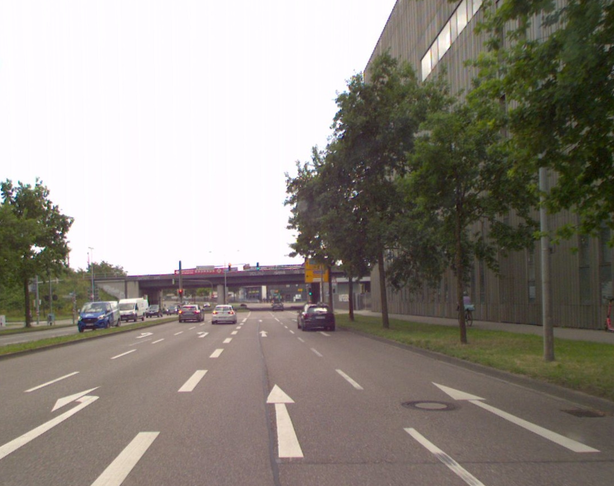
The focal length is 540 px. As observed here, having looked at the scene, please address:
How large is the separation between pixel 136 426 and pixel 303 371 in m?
5.94

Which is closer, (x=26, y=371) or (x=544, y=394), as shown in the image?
(x=544, y=394)

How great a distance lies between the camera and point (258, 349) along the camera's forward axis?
1759 centimetres

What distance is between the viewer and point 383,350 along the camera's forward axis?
17.1 meters

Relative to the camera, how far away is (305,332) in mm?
28040

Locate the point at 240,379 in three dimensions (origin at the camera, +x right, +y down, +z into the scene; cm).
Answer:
(-138, 273, 1067)

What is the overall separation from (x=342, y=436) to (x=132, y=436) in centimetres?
242

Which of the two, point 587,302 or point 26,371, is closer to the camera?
point 26,371

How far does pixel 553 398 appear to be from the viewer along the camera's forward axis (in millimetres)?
8498

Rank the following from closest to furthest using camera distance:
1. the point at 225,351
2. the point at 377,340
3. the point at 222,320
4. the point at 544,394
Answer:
the point at 544,394
the point at 225,351
the point at 377,340
the point at 222,320

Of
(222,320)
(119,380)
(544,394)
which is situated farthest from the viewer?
(222,320)

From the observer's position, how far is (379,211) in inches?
1190

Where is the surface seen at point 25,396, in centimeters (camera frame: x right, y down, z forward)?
(-475, 253, 845)

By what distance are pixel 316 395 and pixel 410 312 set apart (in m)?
39.4

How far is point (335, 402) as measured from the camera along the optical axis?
8.21 metres

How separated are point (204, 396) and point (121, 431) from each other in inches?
99.1

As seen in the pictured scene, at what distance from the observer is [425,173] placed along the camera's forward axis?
16129 mm

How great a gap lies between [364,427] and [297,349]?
11007 millimetres

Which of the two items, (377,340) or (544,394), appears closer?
(544,394)

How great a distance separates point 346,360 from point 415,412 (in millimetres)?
6966

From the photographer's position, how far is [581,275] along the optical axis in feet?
75.5

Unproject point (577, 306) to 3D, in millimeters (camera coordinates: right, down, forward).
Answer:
(10875, 2665, 23247)

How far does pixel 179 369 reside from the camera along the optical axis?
40.5 ft
